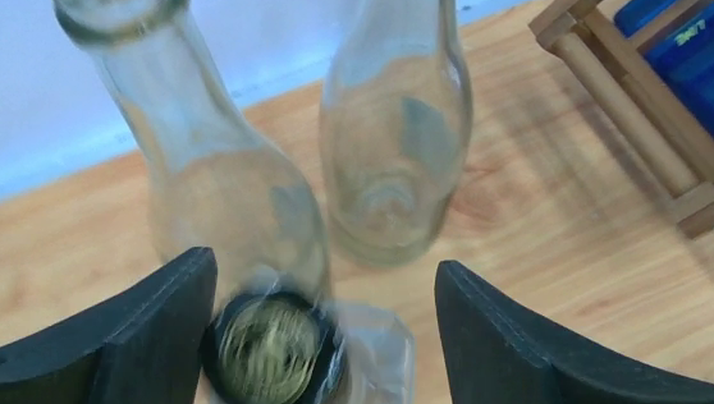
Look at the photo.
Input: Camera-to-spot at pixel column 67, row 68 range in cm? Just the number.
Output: 37.4
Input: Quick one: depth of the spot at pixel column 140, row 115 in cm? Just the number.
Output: 15.6
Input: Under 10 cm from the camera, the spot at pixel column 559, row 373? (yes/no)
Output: Yes.
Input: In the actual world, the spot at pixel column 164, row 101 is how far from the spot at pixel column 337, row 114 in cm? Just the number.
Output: 11.8
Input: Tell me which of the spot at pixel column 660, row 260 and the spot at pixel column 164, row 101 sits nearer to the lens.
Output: spot at pixel column 164, row 101
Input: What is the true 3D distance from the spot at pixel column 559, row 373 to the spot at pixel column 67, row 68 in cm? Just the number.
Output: 39.4
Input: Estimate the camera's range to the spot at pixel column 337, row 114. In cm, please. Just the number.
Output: 26.3
